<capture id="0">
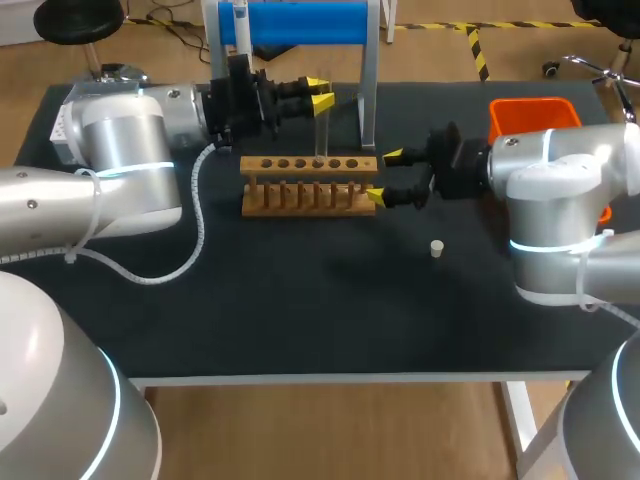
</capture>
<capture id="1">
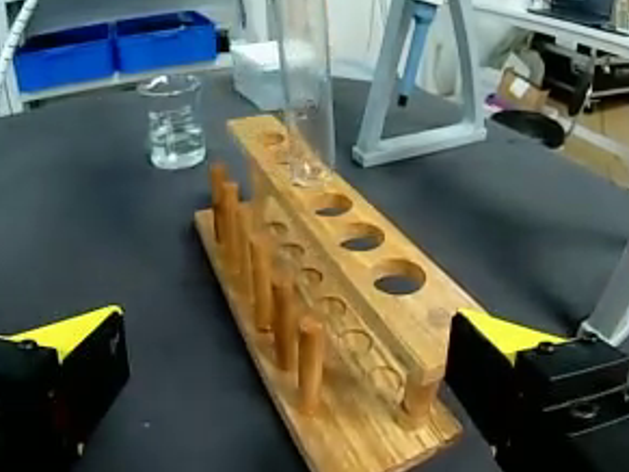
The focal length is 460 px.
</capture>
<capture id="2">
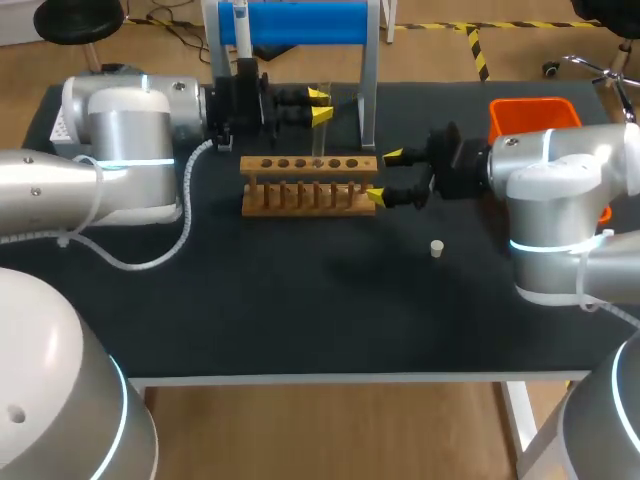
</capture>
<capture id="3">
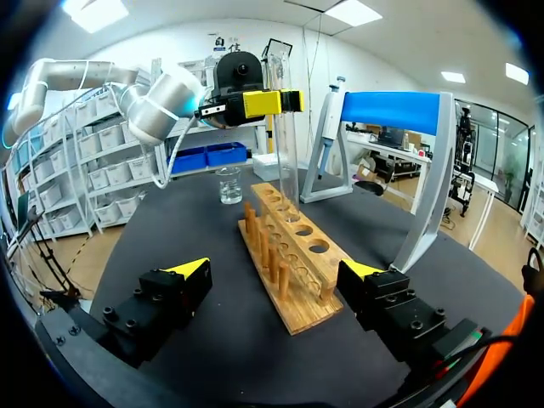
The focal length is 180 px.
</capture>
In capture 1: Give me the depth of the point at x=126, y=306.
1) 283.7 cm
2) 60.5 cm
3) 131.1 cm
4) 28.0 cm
4
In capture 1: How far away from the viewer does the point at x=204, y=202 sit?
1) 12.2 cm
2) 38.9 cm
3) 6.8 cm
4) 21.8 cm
2
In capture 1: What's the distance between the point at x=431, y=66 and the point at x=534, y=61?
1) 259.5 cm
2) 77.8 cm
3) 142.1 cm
2
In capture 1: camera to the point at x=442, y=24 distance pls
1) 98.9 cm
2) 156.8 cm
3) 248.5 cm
3
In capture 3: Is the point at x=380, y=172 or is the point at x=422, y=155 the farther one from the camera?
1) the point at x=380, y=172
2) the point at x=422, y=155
1
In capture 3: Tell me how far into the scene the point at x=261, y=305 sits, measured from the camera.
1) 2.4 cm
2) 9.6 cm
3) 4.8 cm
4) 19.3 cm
4
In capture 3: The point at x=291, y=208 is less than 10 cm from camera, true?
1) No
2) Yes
1
